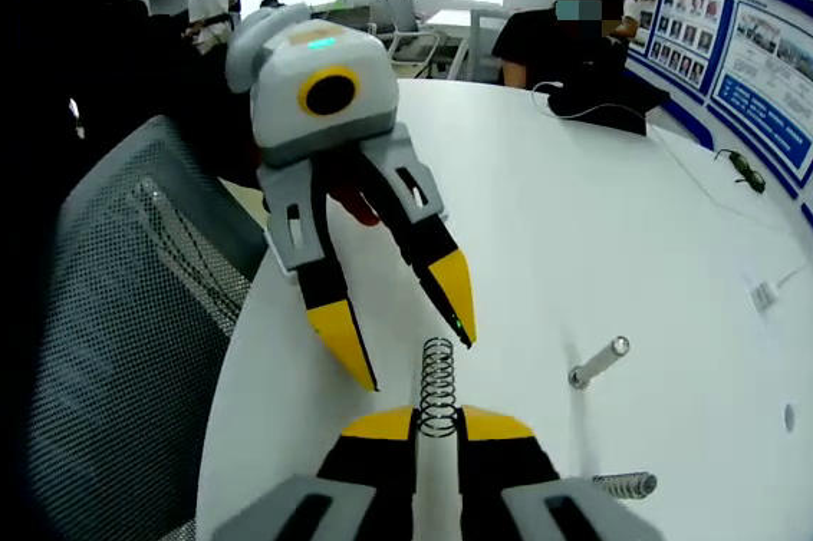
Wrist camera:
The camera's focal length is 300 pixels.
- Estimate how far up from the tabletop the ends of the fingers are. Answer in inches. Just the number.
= 2.1
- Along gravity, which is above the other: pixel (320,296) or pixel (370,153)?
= pixel (370,153)
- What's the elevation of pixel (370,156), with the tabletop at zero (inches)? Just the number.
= 4.2
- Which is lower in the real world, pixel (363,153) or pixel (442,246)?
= pixel (442,246)
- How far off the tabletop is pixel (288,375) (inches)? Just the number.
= 0.0
